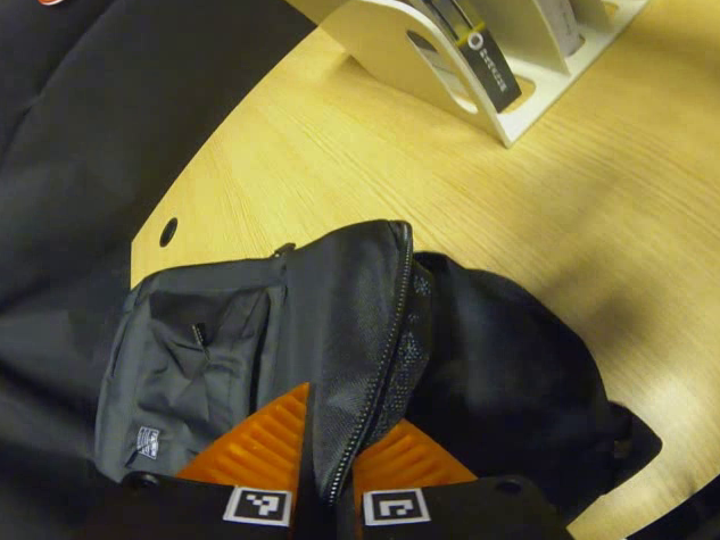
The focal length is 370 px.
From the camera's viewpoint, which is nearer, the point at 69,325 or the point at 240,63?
the point at 240,63

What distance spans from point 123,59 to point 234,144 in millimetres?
268

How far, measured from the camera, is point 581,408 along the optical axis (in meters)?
0.147

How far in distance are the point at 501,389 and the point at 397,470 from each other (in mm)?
99

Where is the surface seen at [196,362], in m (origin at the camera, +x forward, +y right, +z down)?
(0.275, -0.135, 0.090)

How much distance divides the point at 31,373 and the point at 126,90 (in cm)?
79.1

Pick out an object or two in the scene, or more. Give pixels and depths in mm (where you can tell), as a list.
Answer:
- bookshelf (546, 96): 239 mm
- table (653, 208)
- schoolbag (232, 346): 263 mm

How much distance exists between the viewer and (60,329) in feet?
2.353

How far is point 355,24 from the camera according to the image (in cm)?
22.9

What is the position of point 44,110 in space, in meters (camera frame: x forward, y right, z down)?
(0.371, -0.511, -0.293)

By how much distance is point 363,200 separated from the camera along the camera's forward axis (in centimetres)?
32.1

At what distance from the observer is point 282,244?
0.358m

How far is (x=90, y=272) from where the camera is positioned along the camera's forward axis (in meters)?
0.695

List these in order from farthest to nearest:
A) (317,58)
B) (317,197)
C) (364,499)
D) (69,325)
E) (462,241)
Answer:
(69,325) → (317,58) → (317,197) → (462,241) → (364,499)

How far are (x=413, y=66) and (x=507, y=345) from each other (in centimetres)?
23.8

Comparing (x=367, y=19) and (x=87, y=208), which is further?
(x=87, y=208)

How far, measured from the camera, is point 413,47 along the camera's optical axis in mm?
203

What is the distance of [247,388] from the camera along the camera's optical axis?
24.2 centimetres
